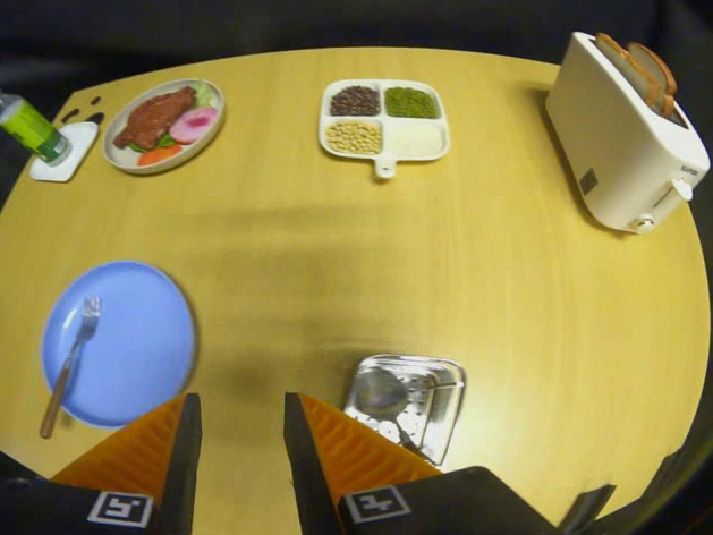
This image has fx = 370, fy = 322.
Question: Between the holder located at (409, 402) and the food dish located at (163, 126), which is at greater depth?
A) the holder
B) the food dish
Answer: B)

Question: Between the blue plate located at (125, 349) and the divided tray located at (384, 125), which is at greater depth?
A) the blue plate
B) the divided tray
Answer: B)

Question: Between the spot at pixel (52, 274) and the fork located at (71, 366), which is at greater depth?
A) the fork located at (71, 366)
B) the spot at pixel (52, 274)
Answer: B)

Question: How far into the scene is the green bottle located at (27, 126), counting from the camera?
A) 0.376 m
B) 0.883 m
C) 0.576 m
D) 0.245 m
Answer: A)

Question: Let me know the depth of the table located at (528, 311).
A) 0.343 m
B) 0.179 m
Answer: A)

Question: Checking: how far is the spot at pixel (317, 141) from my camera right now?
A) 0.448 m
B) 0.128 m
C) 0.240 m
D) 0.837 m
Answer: A)

